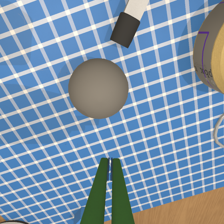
Question: So if I just push forward from here, do I pass within 0.05m of the plug? Yes or no?
Answer: no

Question: Looking down the gripper's axis, how far ahead of the tips is the plug? Round it.
Answer: around 0.02m

